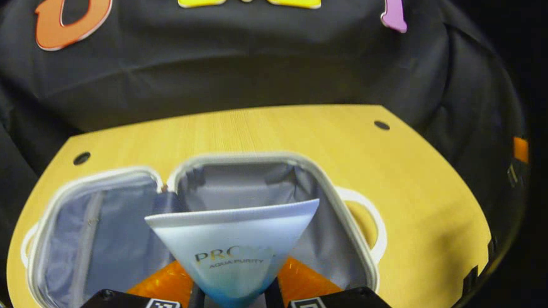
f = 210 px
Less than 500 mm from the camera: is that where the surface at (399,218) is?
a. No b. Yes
b
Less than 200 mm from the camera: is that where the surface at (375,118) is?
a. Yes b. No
b
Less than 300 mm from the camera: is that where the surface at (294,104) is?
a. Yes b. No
b
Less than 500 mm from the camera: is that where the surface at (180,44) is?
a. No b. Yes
b
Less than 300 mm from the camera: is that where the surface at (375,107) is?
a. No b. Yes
a
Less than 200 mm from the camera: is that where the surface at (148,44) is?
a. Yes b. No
b
